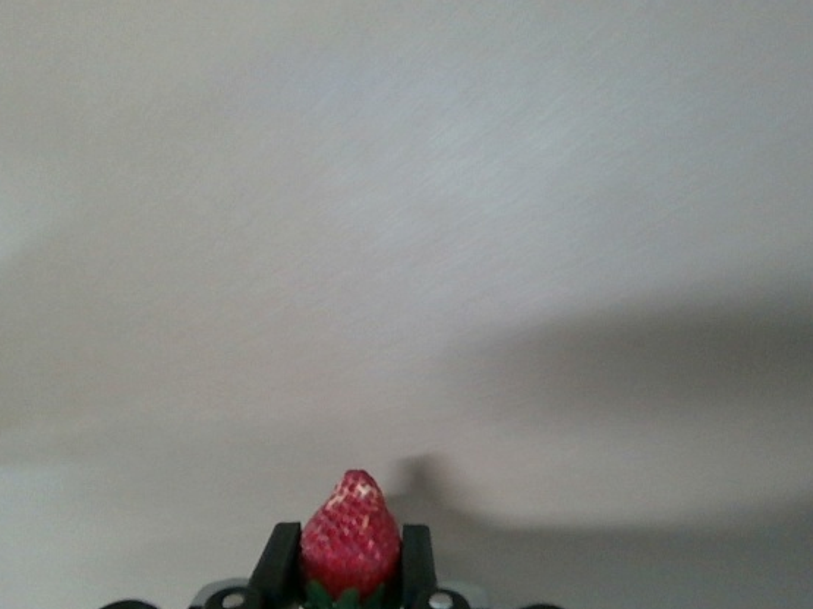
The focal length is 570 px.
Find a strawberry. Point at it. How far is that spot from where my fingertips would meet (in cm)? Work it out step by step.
Where the fingertips would meet: at (354, 558), depth ≈ 16.4 cm
Strawberry: at (350, 540), depth ≈ 14.3 cm
Ahead = object depth − fingertip depth = 14.3 − 16.4 = -2.1 cm
Right of the fingertips ≈ 0.0 cm
Down from the fingertips ≈ -1.2 cm
Straight-line distance = √(ahead² + right² + down²) = √((-2.1)² + 0.0² + (-1.2)²) = 2.4 cm
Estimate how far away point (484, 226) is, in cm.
16.0
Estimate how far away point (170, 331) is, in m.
0.209
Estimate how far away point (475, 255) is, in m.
0.163
